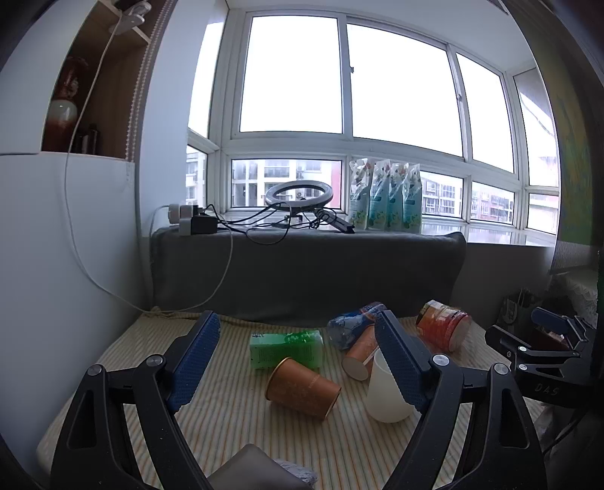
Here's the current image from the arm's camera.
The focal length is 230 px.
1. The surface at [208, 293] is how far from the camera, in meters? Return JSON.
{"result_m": 0.522}
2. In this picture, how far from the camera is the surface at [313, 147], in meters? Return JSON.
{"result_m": 1.187}
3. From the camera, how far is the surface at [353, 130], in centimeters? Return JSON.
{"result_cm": 120.1}
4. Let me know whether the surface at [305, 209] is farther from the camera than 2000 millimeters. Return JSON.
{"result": false}
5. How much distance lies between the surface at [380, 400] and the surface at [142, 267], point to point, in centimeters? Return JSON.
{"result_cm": 61.4}
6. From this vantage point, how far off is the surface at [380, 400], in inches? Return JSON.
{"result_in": 9.0}
